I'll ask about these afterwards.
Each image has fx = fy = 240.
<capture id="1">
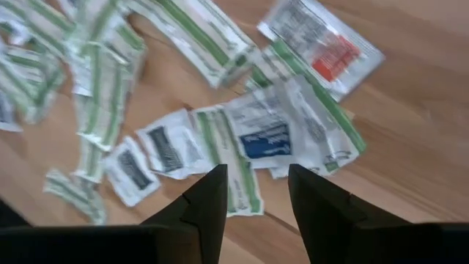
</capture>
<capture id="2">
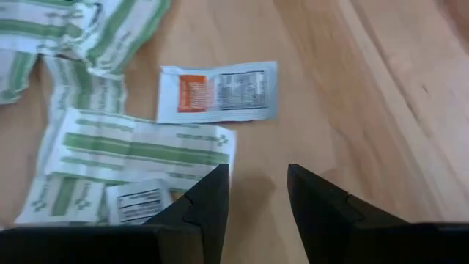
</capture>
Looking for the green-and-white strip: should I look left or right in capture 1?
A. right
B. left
B.
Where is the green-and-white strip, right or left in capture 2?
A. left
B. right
A.
